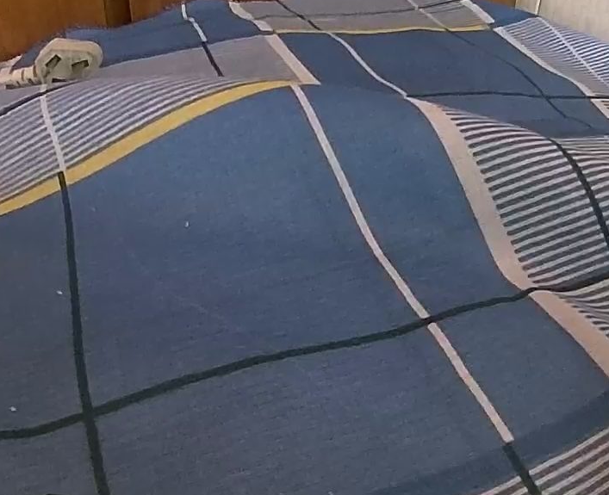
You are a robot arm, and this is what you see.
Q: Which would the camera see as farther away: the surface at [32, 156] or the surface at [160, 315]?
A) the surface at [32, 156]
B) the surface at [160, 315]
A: A
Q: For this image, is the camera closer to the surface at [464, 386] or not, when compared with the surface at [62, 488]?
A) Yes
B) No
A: B
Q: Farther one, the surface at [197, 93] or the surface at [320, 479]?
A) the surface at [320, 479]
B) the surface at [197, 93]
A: B
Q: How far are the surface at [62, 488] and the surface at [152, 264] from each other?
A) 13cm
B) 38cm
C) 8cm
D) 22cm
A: C
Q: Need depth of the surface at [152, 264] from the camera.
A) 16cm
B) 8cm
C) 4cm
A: A
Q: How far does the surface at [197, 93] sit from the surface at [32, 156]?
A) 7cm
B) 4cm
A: A
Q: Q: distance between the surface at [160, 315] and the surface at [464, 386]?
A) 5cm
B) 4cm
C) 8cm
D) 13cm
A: C
